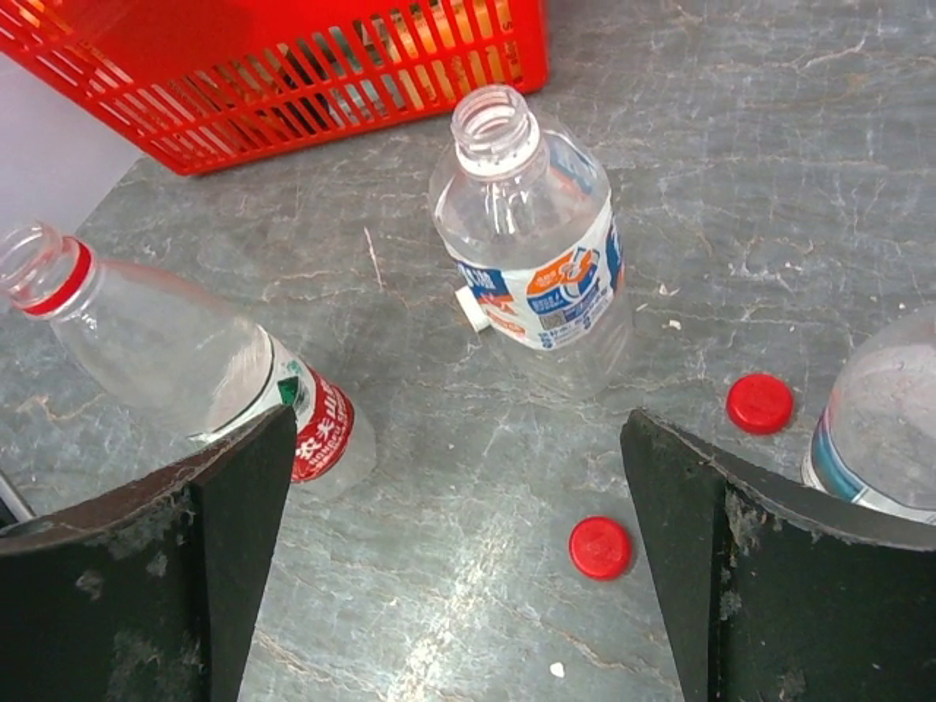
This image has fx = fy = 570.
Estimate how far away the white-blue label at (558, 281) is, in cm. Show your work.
Actual span ~ 7.0 cm
Endpoints: (481, 306), (624, 260)
Span in pixels = sqrt((624 - 481)**2 + (306 - 260)**2) = 150 px
Depth = focal length * actual span / span in pixels = 570 * 7.0 / 150 = 26.6 cm
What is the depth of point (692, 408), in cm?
32.1
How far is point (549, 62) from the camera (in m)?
0.480
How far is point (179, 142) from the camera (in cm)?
52.1
